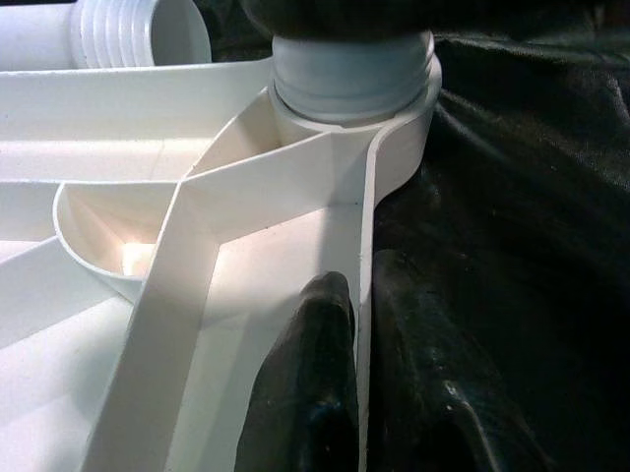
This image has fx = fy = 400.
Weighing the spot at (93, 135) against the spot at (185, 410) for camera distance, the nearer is the spot at (185, 410).
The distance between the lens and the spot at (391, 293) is 7.5 centimetres.
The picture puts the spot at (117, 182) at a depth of 13.9 centimetres.
